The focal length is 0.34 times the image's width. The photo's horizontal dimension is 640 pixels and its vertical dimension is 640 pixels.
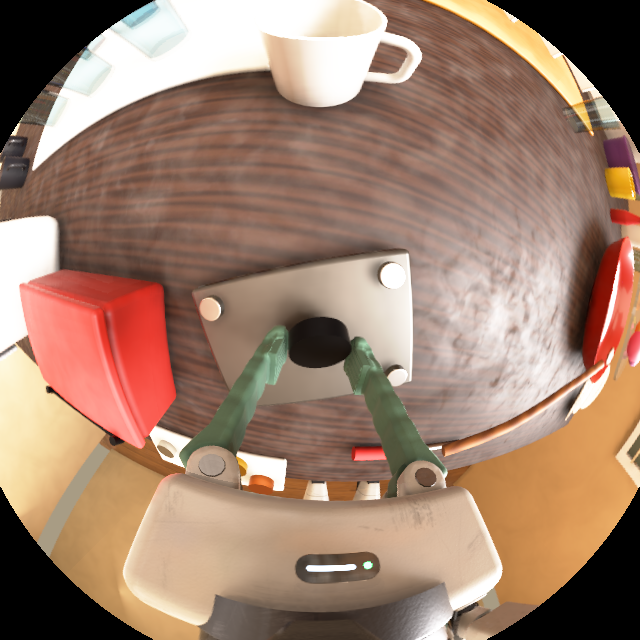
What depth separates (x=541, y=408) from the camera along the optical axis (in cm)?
17.8

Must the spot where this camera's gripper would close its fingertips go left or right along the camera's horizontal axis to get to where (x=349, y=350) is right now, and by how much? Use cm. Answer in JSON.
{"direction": "right", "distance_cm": 2.5}

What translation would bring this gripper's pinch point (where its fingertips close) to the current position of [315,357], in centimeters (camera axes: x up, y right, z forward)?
(-0.4, -0.1, -0.9)

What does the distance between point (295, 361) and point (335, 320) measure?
46mm

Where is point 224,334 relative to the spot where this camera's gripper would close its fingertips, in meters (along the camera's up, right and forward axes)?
(0.011, -0.087, 0.014)

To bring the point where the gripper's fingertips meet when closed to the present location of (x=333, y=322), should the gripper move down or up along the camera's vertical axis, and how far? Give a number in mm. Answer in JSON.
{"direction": "up", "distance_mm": 23}

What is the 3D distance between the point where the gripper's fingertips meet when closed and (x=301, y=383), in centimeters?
5.3

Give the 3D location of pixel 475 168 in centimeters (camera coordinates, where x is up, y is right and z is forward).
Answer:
(16.5, 16.9, 15.2)

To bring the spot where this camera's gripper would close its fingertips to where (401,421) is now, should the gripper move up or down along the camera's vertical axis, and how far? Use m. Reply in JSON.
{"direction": "down", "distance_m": 0.025}

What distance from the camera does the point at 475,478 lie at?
1.50 meters

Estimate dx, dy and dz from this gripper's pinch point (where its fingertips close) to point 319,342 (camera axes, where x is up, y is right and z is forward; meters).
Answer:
(0.009, 0.002, -0.024)

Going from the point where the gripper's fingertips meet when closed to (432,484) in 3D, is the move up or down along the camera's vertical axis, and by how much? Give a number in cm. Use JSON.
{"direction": "down", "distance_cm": 3.5}

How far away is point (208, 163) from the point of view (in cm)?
15.2

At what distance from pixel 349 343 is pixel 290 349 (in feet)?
0.14

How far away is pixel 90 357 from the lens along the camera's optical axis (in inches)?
4.20

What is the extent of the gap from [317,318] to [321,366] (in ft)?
0.16

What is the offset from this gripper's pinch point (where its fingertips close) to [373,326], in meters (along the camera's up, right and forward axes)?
(0.019, 0.050, 0.014)

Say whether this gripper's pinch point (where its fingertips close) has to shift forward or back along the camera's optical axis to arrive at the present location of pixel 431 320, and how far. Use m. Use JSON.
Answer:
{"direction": "forward", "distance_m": 0.037}

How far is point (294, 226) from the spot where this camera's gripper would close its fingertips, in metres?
0.11

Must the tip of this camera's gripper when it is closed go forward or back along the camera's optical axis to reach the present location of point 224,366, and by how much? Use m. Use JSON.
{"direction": "forward", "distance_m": 0.026}
